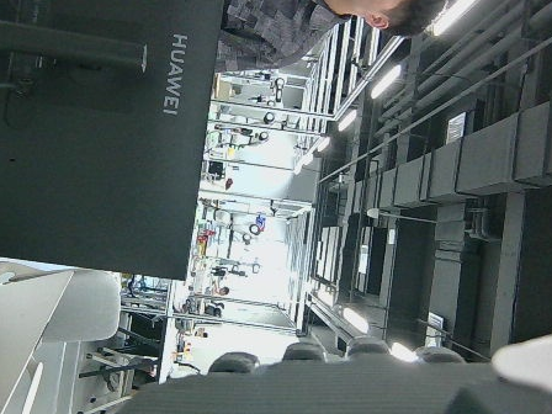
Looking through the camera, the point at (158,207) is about 73.6 cm away.
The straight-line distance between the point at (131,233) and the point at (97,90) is 19.0 cm.
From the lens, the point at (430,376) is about 11.1 cm away.
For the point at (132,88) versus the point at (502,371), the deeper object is the point at (132,88).
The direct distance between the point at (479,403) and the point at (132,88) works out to 70.9 cm.
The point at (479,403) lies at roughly 8.1 cm from the camera.
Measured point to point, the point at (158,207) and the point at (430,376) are 65.1 cm apart.
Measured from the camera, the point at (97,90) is 73.1 cm away.
